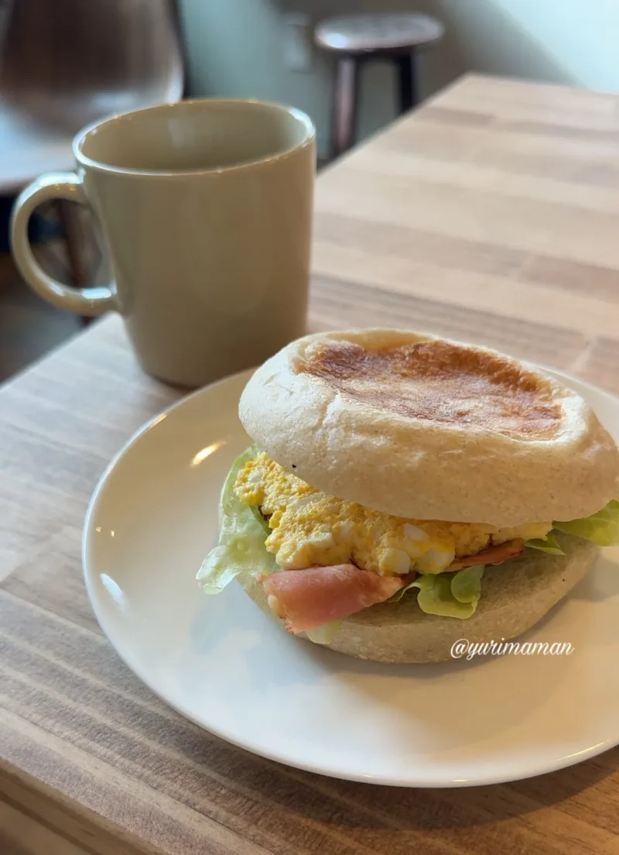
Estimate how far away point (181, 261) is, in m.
0.244
